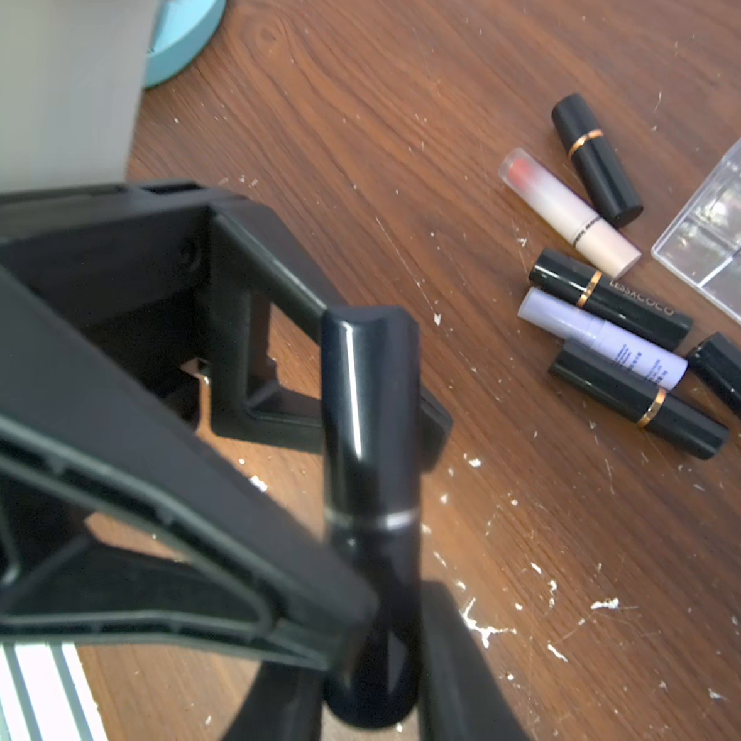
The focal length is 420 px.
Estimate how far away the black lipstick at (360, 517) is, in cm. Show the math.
Actual span ≈ 2.0 cm
Opposite edges: (325, 518), (421, 516)
Span in the image = sqrt((421 - 325)^2 + (518 - 516)^2) = 96 px
Distance from the camera = focal length * actual span / span in the image = 420 * 2.0 / 96 = 8.8 cm
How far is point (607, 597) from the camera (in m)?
0.21
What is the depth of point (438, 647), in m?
0.07
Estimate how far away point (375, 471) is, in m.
0.09
